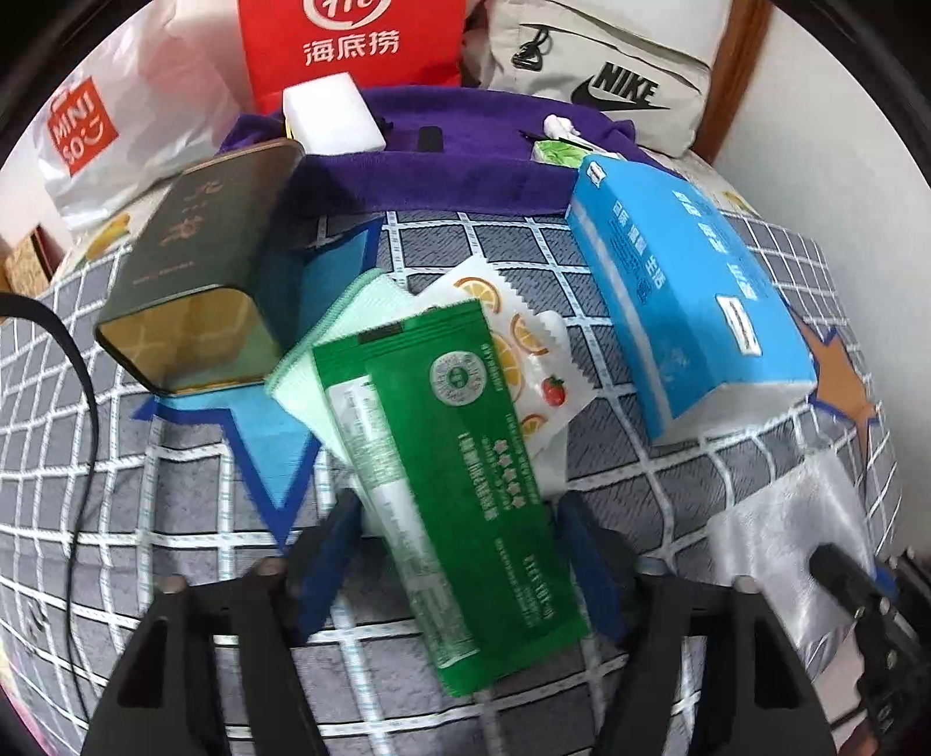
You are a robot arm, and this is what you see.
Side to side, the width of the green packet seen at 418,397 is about 4.9cm.
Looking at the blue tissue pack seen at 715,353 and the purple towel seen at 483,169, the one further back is the purple towel.
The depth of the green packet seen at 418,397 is 10.2cm.
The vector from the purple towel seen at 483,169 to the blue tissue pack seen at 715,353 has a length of 15.8cm.
